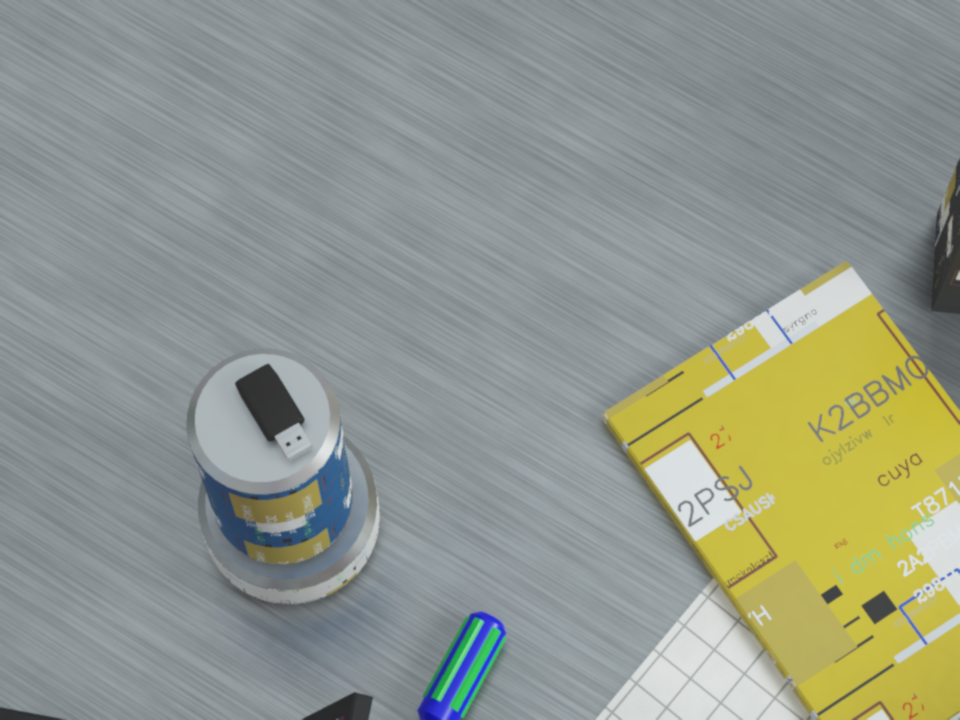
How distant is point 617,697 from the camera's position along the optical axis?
1271mm

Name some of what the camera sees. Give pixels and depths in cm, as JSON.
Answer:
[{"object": "USB stick", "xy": [274, 410], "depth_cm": 114.7}]

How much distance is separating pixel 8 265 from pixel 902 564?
0.47m

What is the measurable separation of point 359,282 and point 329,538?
0.15 m

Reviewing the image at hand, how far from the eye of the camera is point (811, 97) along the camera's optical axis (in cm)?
137.5

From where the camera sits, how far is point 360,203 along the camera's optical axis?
1357 mm

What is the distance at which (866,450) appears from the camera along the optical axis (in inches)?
51.23

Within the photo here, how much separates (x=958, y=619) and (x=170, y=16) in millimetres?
504

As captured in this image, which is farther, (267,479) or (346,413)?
(346,413)

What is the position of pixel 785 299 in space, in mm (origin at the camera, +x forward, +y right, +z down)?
(1327, 151, -30)

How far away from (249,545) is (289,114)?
0.831ft

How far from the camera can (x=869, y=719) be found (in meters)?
1.26

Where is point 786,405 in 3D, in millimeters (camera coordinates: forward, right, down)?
(1309, 149, 22)

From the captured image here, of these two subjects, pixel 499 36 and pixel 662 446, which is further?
pixel 499 36

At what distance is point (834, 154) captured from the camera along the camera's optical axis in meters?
1.36

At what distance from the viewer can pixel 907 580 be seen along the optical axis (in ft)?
4.20

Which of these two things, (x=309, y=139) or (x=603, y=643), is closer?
(x=603, y=643)

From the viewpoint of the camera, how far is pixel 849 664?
4.153 feet
